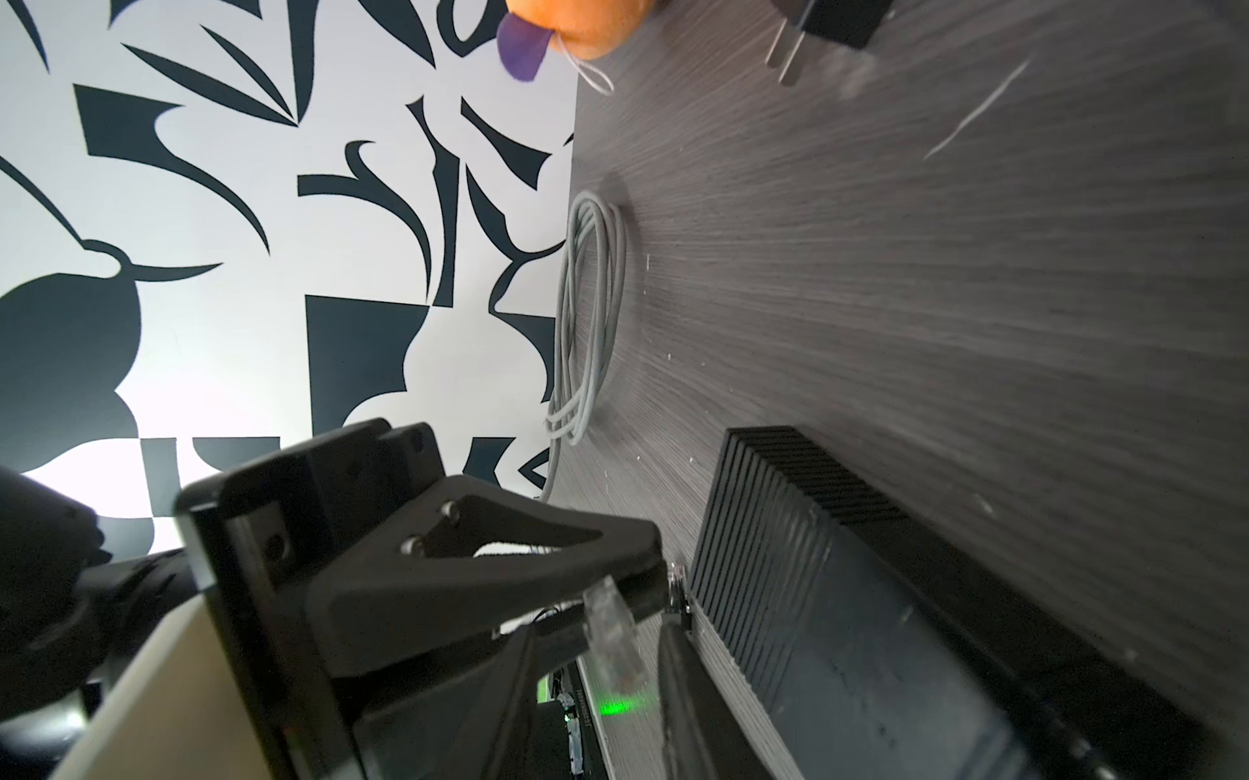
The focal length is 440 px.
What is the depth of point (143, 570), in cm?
13.2
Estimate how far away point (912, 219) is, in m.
0.12
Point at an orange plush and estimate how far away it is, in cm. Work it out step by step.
Pixel: (587, 28)
Edge pixels: (497, 40), (624, 40)
Size in the image = 624 - 497 = 127 px
Real size ≈ 7.3 cm
Distance = focal length * real size / size in the image = 440 * 7.3 / 127 = 25.3 cm
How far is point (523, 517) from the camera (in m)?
0.13
